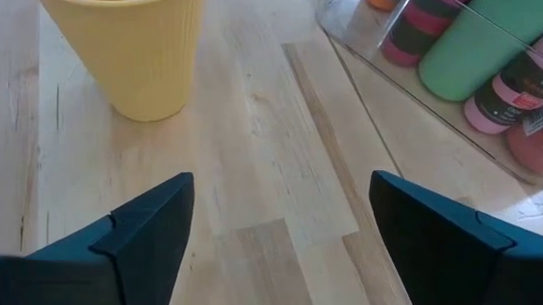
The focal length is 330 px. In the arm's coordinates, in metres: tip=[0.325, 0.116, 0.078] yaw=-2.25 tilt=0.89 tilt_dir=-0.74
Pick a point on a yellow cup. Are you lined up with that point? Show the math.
Yellow cup: at (132, 37)
Where the gripper would land if lowered vertically: (266, 246)
Error right in the picture ≈ -0.065 m
Error up in the picture ≈ 0.067 m
Picture right, in the arm's axes = (cos(yaw), sin(yaw)) = (cos(-2.25), sin(-2.25)) = (-0.628, -0.778)
Picture up, in the arm's axes = (-sin(yaw), cos(yaw)) = (0.778, -0.628)
Move = error right × picture right + error up × picture up = -0.065 × (-0.628, -0.778) + 0.067 × (0.778, -0.628) = (0.093, 0.008) m
Target = tip + move = (0.325, 0.116) + (0.093, 0.008) = (0.418, 0.124) m
Distance to move = √(0.093² + 0.008²) = 0.093 m
Lined up (within 0.02 m)? 0.093 ≥ 0.02, so no
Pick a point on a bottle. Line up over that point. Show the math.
Bottle: at (432, 10)
Where the gripper would land if lowered vertically: (266, 246)
Error right in the picture ≈ 0.105 m
Error up in the picture ≈ 0.139 m
Picture right, in the arm's axes = (cos(yaw), sin(yaw)) = (cos(-2.25), sin(-2.25)) = (-0.628, -0.778)
Picture up, in the arm's axes = (-sin(yaw), cos(yaw)) = (0.778, -0.628)
Move = error right × picture right + error up × picture up = 0.105 × (-0.628, -0.778) + 0.139 × (0.778, -0.628) = (0.042, -0.169) m
Target = tip + move = (0.325, 0.116) + (0.042, -0.169) = (0.367, -0.053) m
Distance to move = √(0.042² + (-0.169)²) = 0.174 m
Lined up to begin with (within 0.02 m)? 0.174 ≥ 0.02, so no
